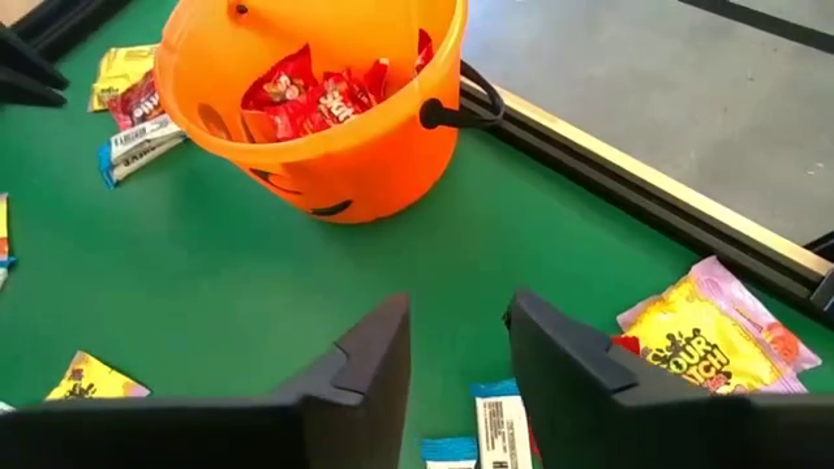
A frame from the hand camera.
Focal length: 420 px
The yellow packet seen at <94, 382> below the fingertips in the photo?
Yes.

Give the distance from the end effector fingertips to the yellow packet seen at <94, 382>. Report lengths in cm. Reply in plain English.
Measured from the fingertips, the yellow packet seen at <94, 382> is 34 centimeters away.

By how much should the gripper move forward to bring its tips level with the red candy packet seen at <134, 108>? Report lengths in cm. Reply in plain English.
The gripper's remaining advance to be level with the red candy packet seen at <134, 108> is 32 centimeters.

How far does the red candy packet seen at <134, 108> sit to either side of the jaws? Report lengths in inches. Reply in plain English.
The side offset from the fingertips to the red candy packet seen at <134, 108> works out to 11 inches to the left.

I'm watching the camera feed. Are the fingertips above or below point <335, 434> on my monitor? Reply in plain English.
In the photo, the fingertips are above point <335, 434>.

